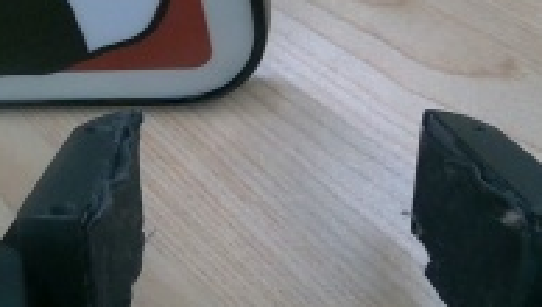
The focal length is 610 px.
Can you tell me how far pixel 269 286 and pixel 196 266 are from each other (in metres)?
0.019

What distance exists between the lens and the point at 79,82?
15.6 cm

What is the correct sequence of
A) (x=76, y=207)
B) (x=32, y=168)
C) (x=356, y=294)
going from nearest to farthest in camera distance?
(x=76, y=207) → (x=356, y=294) → (x=32, y=168)

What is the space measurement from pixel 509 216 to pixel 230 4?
0.080m

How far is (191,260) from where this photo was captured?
0.150 meters

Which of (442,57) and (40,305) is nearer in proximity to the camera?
(40,305)

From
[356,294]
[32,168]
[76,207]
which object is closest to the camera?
[76,207]

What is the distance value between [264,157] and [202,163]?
16 mm

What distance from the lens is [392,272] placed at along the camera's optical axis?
144mm

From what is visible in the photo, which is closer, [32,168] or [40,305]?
[40,305]

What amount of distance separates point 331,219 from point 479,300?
0.068 meters

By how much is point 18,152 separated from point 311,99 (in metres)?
0.083

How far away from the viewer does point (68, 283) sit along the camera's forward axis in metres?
0.071

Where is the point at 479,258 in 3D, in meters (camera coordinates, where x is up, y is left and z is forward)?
(-0.014, -0.027, 0.082)

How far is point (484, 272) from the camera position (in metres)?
0.081

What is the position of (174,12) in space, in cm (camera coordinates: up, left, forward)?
(3.2, 2.2, 13.5)

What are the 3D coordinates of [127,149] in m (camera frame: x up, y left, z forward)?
(0.001, 0.021, 0.089)

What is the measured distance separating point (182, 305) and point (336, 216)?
0.043 m

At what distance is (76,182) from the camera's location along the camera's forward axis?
0.077 metres

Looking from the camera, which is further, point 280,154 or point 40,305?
point 280,154

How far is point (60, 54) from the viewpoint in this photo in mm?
148

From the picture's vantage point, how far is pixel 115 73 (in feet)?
0.500

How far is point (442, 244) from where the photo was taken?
9.4 centimetres
